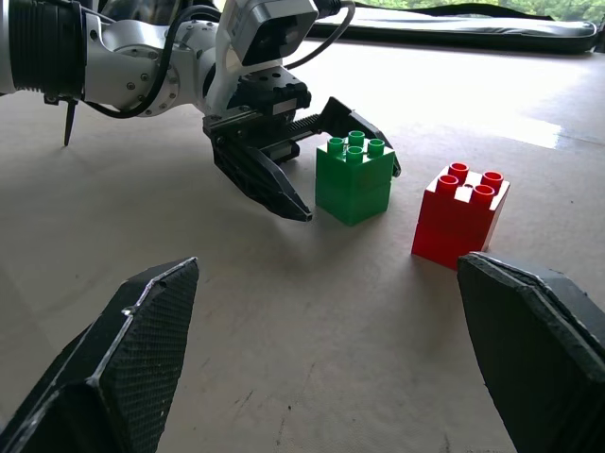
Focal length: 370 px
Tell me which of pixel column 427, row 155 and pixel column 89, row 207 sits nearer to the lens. Pixel column 89, row 207 is closer to the camera.
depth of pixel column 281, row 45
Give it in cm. Roughly 22.5 centimeters.
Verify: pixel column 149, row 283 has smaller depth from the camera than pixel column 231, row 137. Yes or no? Yes
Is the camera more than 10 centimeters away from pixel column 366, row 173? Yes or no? Yes
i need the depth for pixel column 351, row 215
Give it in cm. Maybe 21.3 centimeters.
